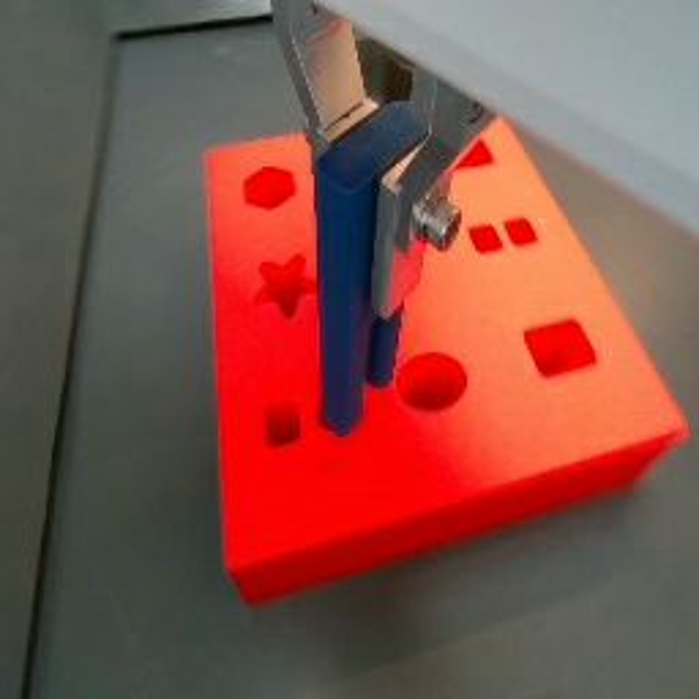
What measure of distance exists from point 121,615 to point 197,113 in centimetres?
34.5

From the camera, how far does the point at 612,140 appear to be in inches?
2.39

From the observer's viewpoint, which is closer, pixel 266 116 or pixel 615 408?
pixel 615 408

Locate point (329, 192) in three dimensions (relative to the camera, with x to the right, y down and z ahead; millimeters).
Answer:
(-3, -33, 118)

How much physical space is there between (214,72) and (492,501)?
16.84 inches

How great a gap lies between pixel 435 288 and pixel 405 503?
0.10 metres

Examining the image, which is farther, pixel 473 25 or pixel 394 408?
pixel 394 408

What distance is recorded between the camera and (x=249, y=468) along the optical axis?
0.655ft

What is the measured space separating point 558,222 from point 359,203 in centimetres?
21.4

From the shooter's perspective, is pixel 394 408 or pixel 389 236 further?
pixel 394 408

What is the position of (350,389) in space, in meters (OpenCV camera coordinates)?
(0.004, 0.011, 0.169)

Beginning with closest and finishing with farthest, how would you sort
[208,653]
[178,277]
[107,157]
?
[208,653] < [178,277] < [107,157]

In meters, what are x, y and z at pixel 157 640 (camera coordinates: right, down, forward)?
(-0.091, 0.107, 0.209)

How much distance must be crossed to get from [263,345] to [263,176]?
0.379 feet

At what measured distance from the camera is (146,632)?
0.21 m

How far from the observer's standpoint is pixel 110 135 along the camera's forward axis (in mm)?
401

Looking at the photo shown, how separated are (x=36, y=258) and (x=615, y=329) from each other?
36.4 cm

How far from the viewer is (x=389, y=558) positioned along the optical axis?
8.74 inches

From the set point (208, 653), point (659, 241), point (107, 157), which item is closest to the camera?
point (208, 653)

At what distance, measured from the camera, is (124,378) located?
27.8cm

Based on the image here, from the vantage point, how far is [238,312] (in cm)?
24.1

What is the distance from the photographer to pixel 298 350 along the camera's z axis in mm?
229

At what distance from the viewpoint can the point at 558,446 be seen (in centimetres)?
20.5
